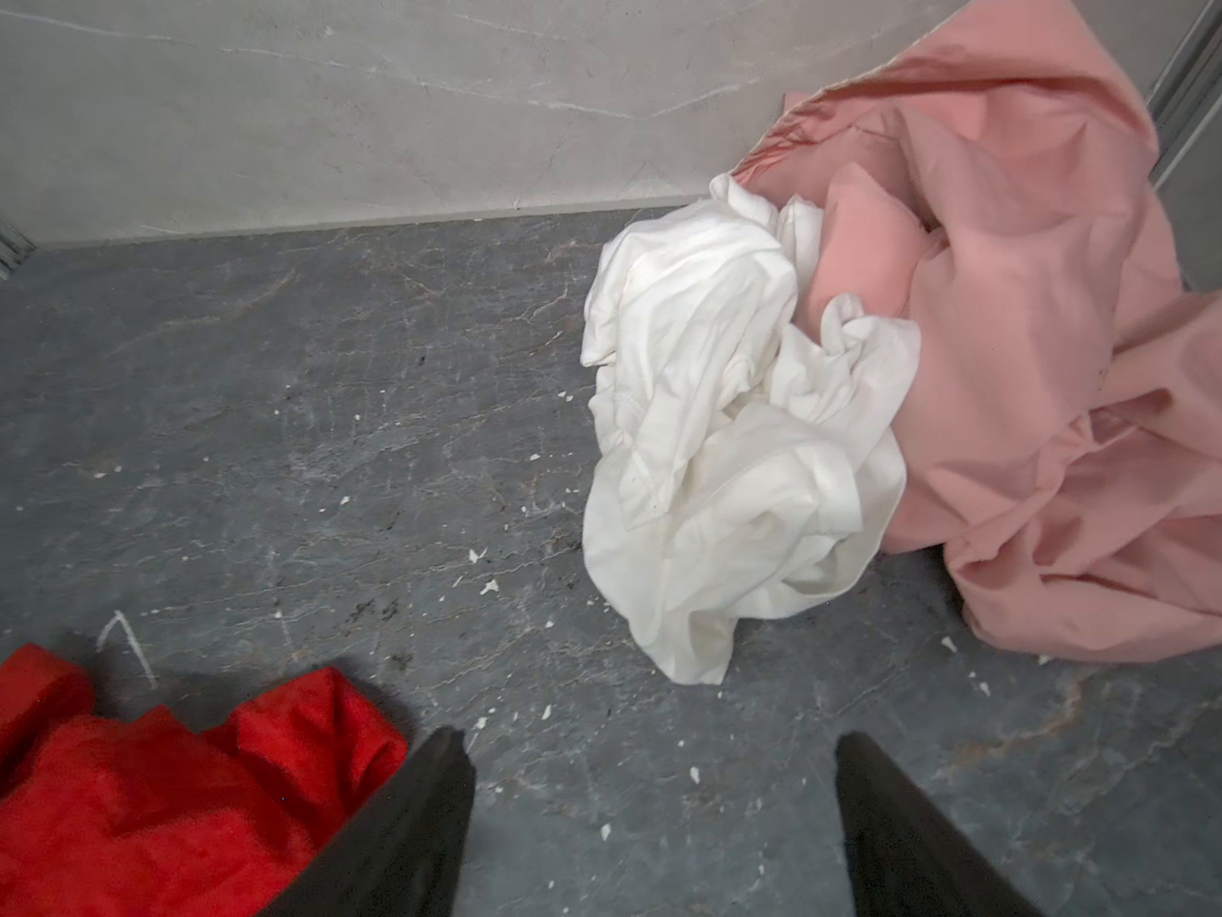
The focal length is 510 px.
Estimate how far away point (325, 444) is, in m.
0.392
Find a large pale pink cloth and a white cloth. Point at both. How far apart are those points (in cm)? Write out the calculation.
Large pale pink cloth: at (1129, 428), depth ~ 28.7 cm
White cloth: at (752, 475), depth ~ 24.4 cm
Difference across the image ~ 22.1 cm
Depth difference = 28.7 - 24.4 = 4.3 cm
Total distance = sqrt(difference across the image**2 + depth difference**2) = sqrt(22.1**2 + 4.3**2) = 22.5 cm
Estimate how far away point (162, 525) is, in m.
0.371
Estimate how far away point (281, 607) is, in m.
0.331
